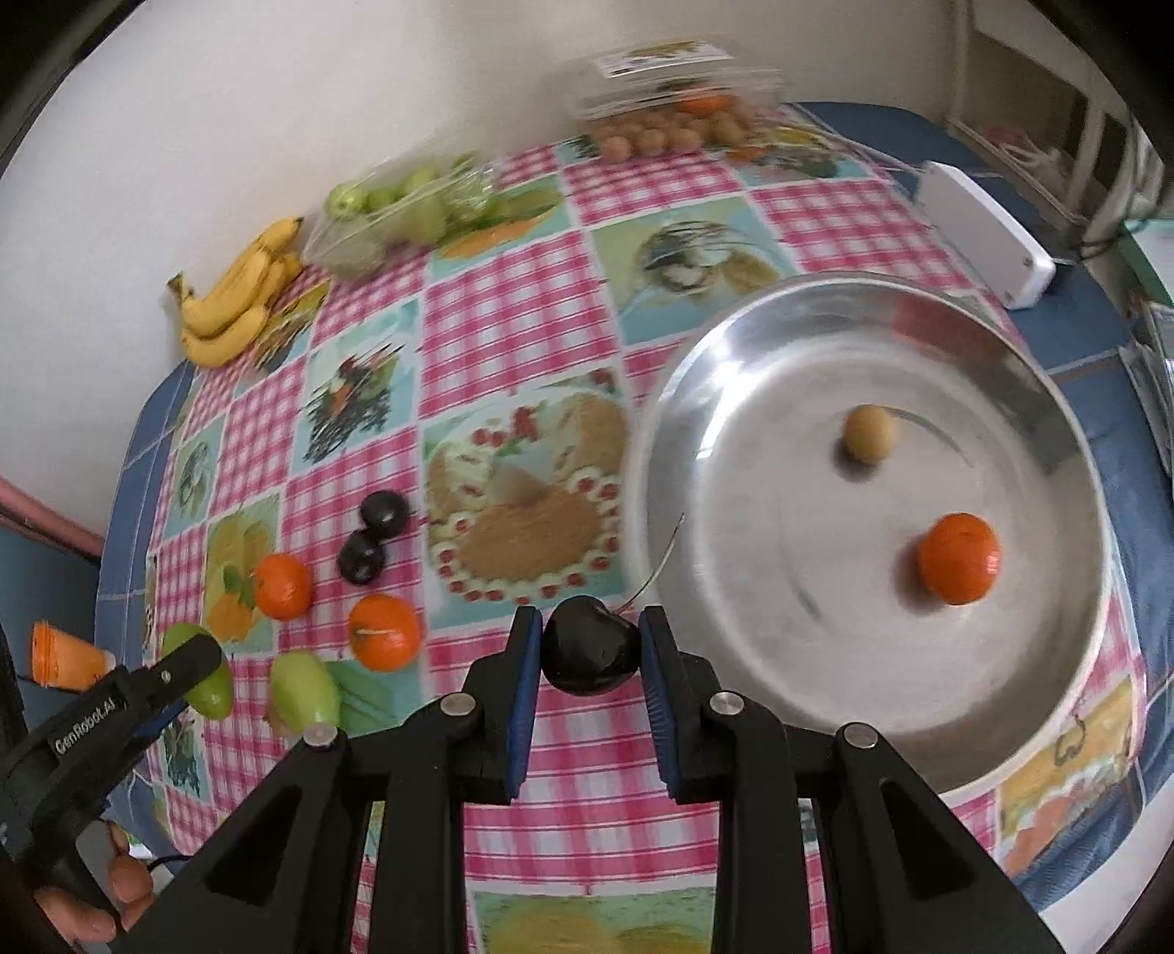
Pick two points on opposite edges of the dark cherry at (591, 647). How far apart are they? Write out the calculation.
Real size ≈ 2.6 cm
Opposite edges: (591, 596), (591, 696)
Size in the image = 696 - 596 = 100 px
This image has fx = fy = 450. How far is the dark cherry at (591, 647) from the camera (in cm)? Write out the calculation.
Distance = focal length · real size / size in the image = 450 · 2.6 / 100 = 11.7 cm
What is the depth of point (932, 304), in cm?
15.5
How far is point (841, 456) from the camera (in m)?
0.18
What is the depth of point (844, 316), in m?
0.18
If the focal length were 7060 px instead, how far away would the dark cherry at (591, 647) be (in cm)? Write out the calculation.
Distance = focal length · real size / size in the image = 7060 · 2.6 / 100 = 183.6 cm
